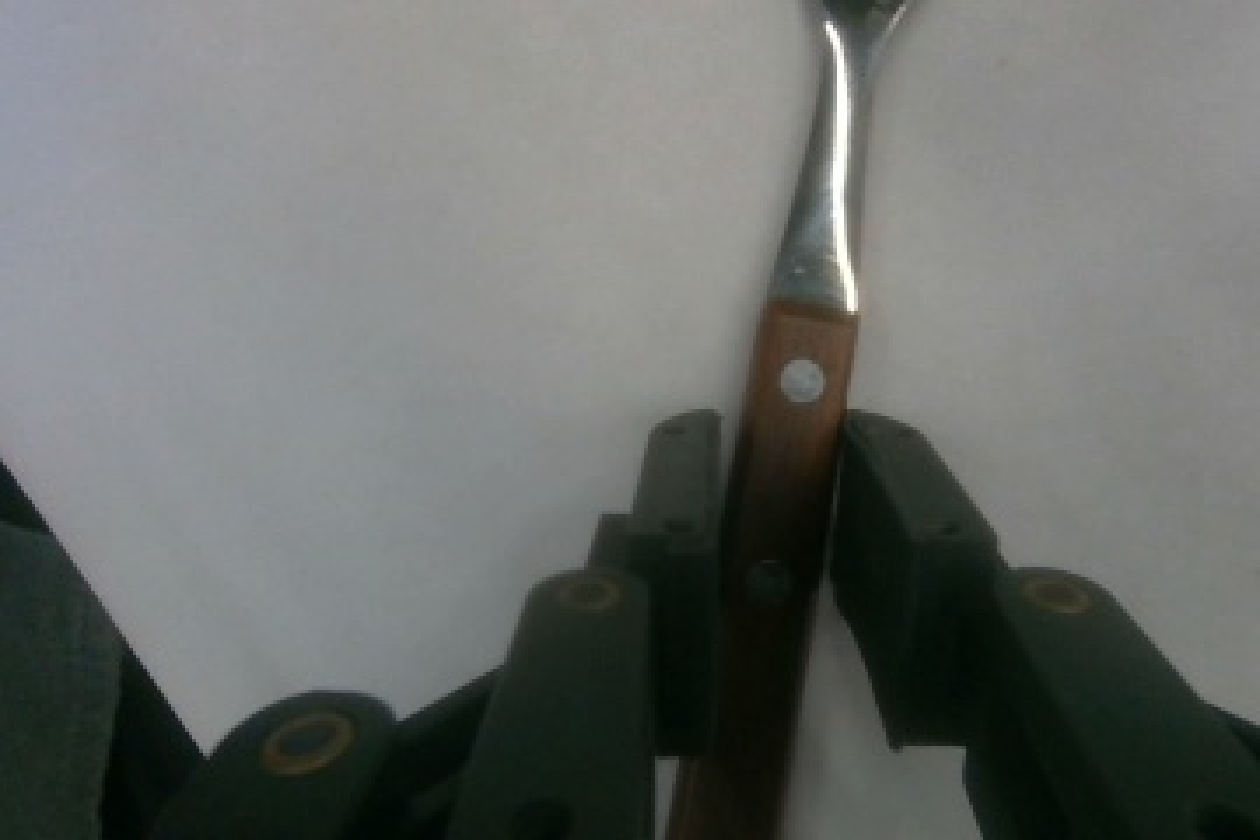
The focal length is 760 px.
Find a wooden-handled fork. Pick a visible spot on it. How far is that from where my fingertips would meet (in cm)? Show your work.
Where the fingertips would meet: pixel (773, 464), depth ≈ 11.2 cm
Wooden-handled fork: pixel (796, 435), depth ≈ 8.9 cm
Ahead = object depth - fingertip depth = 8.9 - 11.2 = -2.3 cm
Right of the fingertips ≈ 0.1 cm
Down from the fingertips ≈ -0.5 cm
Total distance = sqrt(ahead^2 + right^2 + down^2) = sqrt((-2.3)^2 + 0.1^2 + (-0.5)^2) = 2.4 cm
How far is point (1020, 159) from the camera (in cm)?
11.0
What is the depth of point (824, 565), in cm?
9.2
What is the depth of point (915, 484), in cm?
7.7
